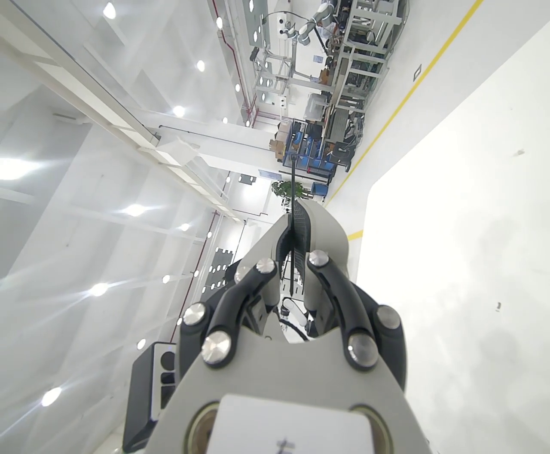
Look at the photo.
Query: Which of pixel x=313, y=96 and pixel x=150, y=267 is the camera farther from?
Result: pixel x=150, y=267
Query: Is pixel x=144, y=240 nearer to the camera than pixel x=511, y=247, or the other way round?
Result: pixel x=511, y=247
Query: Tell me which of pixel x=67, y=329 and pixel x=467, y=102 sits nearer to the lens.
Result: pixel x=467, y=102
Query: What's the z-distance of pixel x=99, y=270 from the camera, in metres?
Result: 3.96
